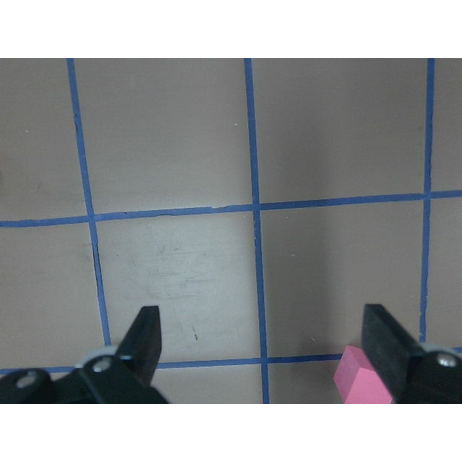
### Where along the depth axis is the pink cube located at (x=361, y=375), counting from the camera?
0.448 metres.

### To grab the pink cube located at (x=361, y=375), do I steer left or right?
Right.

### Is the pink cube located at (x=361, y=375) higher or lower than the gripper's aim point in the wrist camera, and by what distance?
Down: 0.211 metres.

